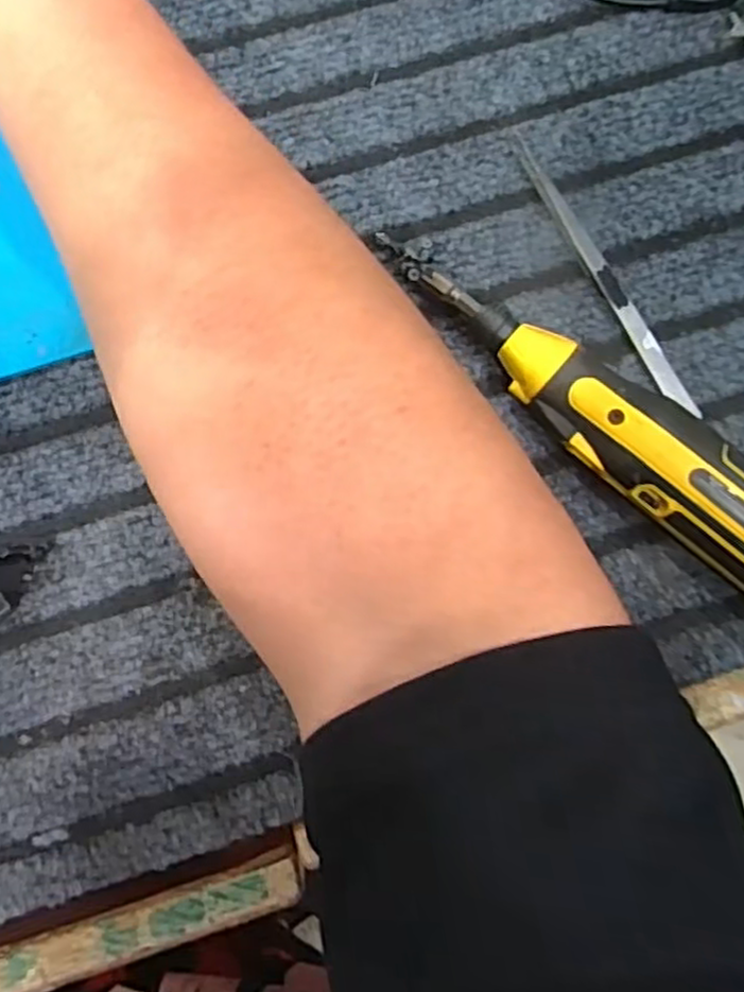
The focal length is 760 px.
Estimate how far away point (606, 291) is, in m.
0.297
